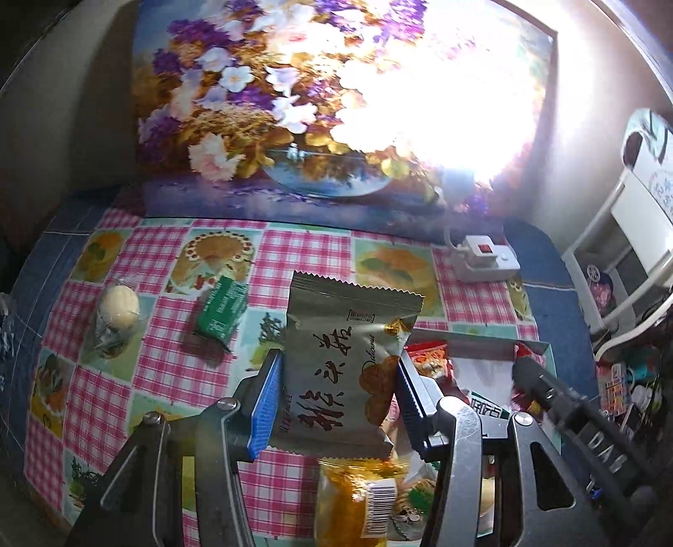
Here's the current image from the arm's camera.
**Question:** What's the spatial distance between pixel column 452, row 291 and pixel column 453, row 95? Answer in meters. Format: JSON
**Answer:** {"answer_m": 0.262}

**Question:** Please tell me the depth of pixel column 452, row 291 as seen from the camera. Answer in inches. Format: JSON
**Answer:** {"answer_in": 12.9}

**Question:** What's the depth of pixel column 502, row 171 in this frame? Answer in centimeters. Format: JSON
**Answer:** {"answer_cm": 28.3}

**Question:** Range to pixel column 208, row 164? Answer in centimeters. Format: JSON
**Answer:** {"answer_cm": 30.1}

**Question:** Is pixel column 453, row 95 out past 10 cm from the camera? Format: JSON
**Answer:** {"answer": true}

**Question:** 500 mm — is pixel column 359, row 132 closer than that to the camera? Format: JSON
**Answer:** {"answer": true}

